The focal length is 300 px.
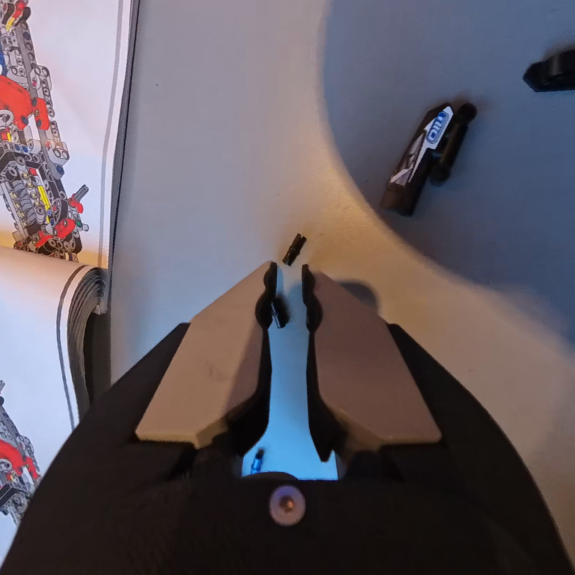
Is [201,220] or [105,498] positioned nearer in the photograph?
[105,498]

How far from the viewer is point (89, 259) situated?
174 mm

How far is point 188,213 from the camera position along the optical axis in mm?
162

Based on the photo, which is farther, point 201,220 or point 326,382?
point 201,220

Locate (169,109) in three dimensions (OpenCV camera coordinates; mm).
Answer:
(-60, -90, 156)

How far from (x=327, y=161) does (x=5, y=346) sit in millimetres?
199

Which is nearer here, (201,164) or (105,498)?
(105,498)

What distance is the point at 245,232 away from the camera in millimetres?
158

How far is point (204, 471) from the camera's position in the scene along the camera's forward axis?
2.23 inches

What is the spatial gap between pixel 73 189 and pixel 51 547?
0.17 meters

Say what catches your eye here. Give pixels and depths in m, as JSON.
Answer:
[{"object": "open instruction booklet", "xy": [24, 129], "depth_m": 0.168}, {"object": "white table", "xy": [211, 129], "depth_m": 0.153}, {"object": "small black pin", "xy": [294, 244], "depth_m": 0.150}, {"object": "black stickered panel", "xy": [422, 157], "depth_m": 0.131}]

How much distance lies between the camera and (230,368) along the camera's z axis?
79 mm

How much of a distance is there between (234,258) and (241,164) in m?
0.05

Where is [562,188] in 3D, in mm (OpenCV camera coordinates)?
(117, -42, 128)

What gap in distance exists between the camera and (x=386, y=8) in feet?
0.43

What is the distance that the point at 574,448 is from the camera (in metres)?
0.14

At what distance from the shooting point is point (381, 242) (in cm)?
14.6
